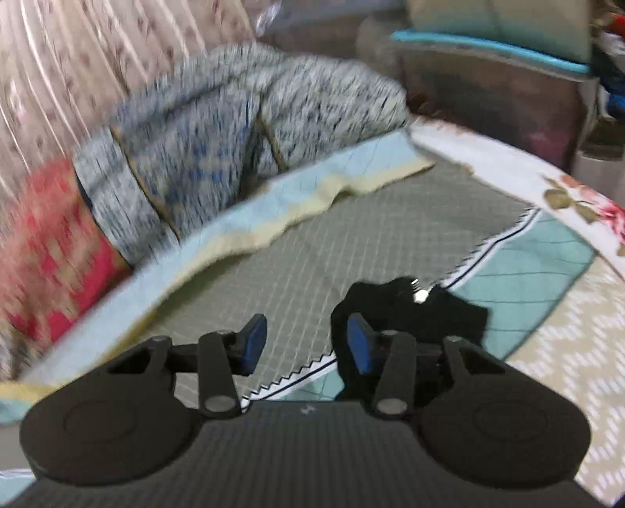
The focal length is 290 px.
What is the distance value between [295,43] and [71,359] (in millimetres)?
922

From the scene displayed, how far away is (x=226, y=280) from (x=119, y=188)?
0.221 metres

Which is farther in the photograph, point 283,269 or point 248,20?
point 248,20

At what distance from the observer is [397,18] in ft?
1.347

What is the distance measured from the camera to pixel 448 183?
30.8cm

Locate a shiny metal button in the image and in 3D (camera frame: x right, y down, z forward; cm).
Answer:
(420, 295), at (9.2, 3.6, 22.1)

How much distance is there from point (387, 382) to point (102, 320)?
1.166 ft

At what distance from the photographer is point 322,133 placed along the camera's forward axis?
39.9 cm

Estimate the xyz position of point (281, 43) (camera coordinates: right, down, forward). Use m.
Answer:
(-0.082, -0.664, 0.758)

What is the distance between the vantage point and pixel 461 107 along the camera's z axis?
1.360 ft

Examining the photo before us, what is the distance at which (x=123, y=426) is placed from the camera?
1.63 inches

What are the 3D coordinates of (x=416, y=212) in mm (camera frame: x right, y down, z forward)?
(116, -41, 292)

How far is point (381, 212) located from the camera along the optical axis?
30.8 cm

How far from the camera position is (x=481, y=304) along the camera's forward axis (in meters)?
0.199

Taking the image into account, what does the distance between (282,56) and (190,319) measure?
0.507 m

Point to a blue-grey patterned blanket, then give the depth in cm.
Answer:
[234, 117], 39.2 cm

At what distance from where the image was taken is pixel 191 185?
1.262 ft

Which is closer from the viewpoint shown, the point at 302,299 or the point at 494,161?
the point at 302,299

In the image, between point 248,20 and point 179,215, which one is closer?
point 179,215
